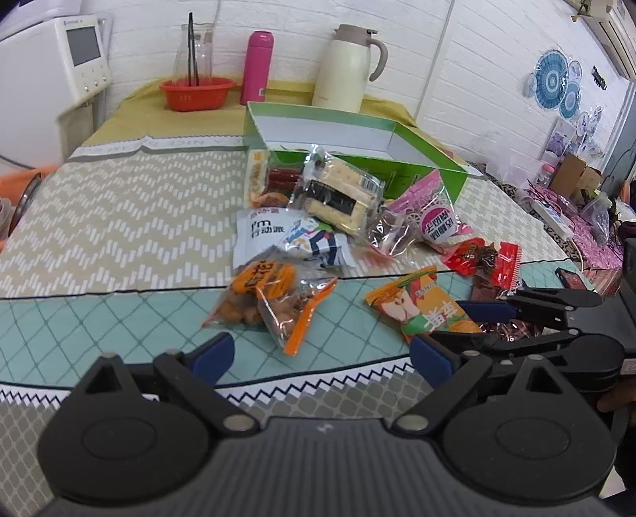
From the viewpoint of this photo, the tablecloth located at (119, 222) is 0.242 meters away.
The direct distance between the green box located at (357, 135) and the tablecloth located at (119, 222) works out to 0.412 meters.
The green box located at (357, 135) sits 0.495 meters from the camera.
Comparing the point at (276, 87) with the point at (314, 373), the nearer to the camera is the point at (314, 373).
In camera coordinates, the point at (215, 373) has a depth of 0.117 meters.
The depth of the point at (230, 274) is 0.232 meters.
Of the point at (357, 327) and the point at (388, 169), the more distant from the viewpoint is the point at (388, 169).
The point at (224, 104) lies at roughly 0.610 meters from the camera.
